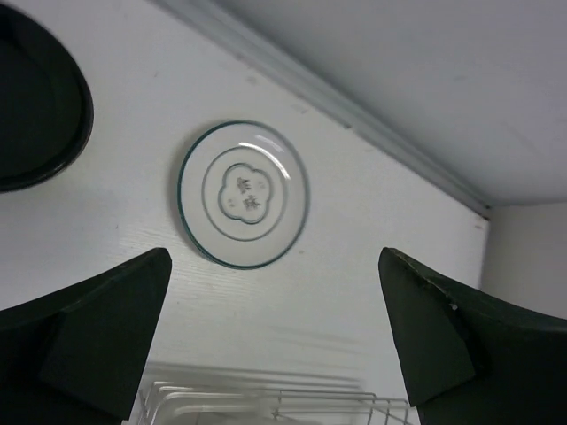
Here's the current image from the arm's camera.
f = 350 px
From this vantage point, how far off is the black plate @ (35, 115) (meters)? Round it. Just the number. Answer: 0.27
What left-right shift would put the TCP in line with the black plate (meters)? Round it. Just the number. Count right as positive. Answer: -0.19
